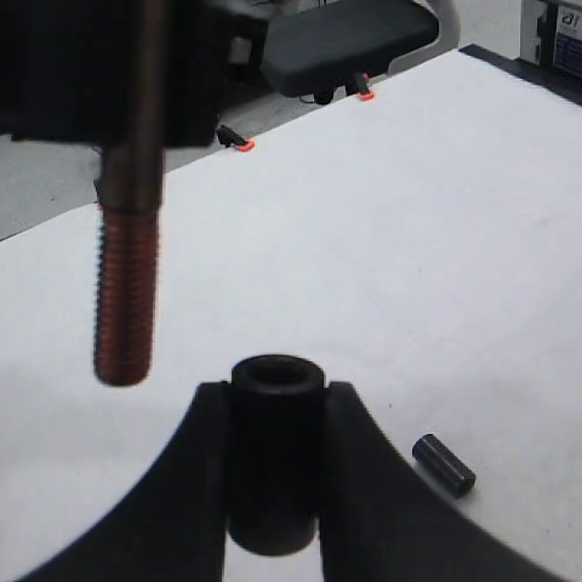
If the loose sleeve at (444, 463) should be pushed away from the black sleeve at (274, 452), do the fingers go on its right or left side in the camera image?

Left

Looking at a see-through print of this image from behind, is the loose sleeve at (444, 463) to the left or right of the black sleeve at (274, 452)?

Left

